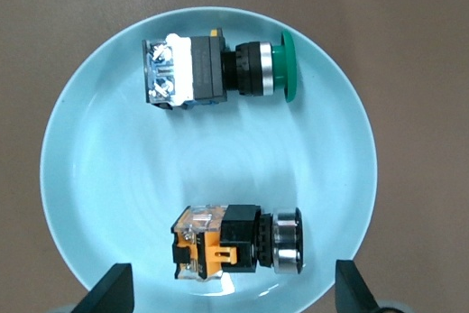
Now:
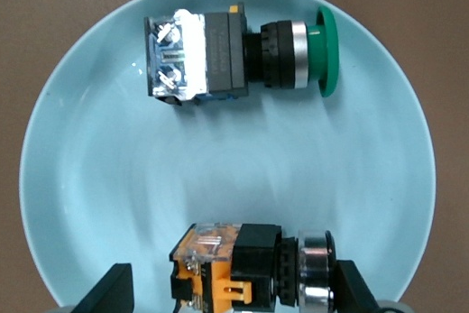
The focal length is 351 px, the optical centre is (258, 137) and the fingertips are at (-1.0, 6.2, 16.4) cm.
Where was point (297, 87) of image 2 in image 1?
[265, 94]
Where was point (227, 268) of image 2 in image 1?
[217, 236]
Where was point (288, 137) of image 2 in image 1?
[260, 134]
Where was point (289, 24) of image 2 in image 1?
[258, 45]
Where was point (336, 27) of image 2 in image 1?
[295, 47]
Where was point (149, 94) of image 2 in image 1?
[146, 101]
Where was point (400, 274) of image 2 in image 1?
[351, 245]
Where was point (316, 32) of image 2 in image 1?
[278, 51]
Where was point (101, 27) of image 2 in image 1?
[105, 47]
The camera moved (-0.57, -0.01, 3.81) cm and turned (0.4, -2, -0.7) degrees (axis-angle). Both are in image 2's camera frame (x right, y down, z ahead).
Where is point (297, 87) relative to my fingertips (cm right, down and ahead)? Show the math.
Match in image 1: (265, 94)
Lens distortion: small
Without the rotation = (265, 94) rotated by (-0.4, 2, 0.7) degrees = (278, 97)
Shift in x = 278 - 297 = -19 px
Pixels from centre = 278 - 258 = 20 px
Depth = (focal length * move right - pixels from centre * move ahead) / shift = (351 * (-0.57) - 20 * 3.81) / (-19) = (-200.07 - 76.2) / (-19) = -276.27 / (-19) = 14.5 cm
Right of the camera = (x - centre x) * depth / focal length = (297 - 258) * 14.5 / 351 = 1.6 cm
Down from the camera = (y - centre y) * depth / focal length = (87 - 137) * 14.5 / 351 = -2.1 cm
Offset = (right, down, depth) - fingertips = (1.6, -2.1, 14.5) - (-1.0, 6.2, 16.4) = (2.6, -8.3, -1.9) cm
Would closing now pinch that exact spot? no
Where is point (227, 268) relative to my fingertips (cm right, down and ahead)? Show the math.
Match in image 1: (217, 236)
Lens distortion: small
Without the rotation = (217, 236) rotated by (-0.4, 2, 0.7) degrees = (228, 238)
Shift in y = 238 - 268 = -30 px
Pixels from centre = 238 - 137 = 101 px
Depth = (focal length * move down - pixels from centre * move ahead) / shift = (351 * (-0.01) - 101 * 3.81) / (-30) = (-3.51 - 384.81) / (-30) = -388.32 / (-30) = 12.9 cm
Right of the camera = (x - centre x) * depth / focal length = (227 - 258) * 12.9 / 351 = -1.1 cm
Down from the camera = (y - centre y) * depth / focal length = (268 - 137) * 12.9 / 351 = 4.8 cm
Offset = (right, down, depth) - fingertips = (-1.1, 4.8, 12.9) - (-1.0, 6.2, 16.4) = (-0.1, -1.4, -3.5) cm
Would closing now pinch that exact spot? maybe
